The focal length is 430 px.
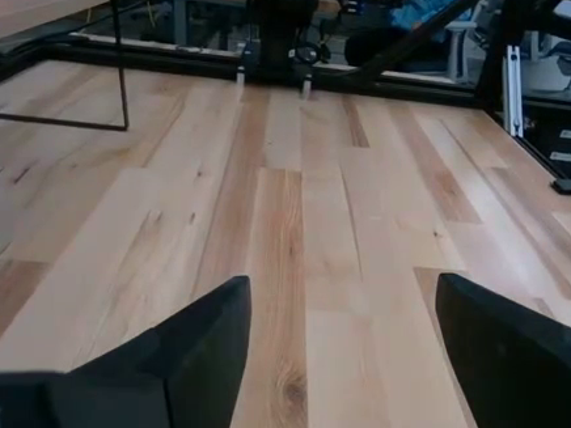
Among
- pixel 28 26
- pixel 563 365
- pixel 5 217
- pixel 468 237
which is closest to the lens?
pixel 563 365

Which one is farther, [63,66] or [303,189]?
[63,66]

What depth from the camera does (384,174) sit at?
0.467 metres

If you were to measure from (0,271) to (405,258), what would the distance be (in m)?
0.293

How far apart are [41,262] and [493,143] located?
1.836 ft

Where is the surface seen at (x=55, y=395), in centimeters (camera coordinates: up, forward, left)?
(-1.6, 3.7, 2.0)

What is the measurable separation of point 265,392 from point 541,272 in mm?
257

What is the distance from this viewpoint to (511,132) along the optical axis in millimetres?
624

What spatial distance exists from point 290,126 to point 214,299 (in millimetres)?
486

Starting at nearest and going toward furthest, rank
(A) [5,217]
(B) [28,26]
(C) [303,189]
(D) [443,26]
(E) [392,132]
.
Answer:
(B) [28,26] < (A) [5,217] < (C) [303,189] < (E) [392,132] < (D) [443,26]

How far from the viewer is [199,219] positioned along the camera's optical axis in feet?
1.191

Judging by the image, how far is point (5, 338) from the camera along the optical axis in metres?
0.247

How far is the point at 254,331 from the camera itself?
0.875ft

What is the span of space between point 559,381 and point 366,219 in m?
0.331

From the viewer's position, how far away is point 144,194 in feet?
1.266

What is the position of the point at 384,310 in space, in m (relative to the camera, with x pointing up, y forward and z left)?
(-0.068, 0.292, -0.069)

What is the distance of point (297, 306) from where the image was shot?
0.287 metres

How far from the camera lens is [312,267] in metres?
0.323

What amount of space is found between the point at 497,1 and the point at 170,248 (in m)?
0.649

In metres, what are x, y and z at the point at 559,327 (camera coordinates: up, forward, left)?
(-0.020, 0.071, -0.048)

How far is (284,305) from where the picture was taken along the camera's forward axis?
0.944 ft

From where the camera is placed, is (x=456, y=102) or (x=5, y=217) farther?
(x=456, y=102)

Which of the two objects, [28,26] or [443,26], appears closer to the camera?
[28,26]
